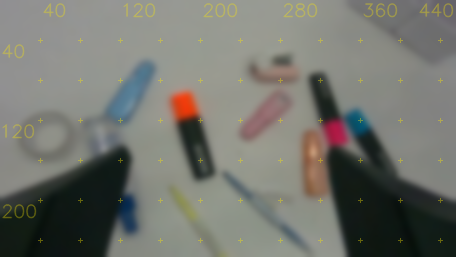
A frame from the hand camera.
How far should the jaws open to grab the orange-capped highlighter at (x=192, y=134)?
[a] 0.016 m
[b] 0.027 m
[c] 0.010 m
[b]
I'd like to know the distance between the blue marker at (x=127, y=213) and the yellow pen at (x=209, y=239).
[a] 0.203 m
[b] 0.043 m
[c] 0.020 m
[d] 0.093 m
[d]
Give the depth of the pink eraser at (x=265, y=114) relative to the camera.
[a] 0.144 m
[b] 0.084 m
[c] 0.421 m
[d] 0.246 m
[c]
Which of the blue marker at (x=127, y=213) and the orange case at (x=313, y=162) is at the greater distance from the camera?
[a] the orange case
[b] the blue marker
[a]
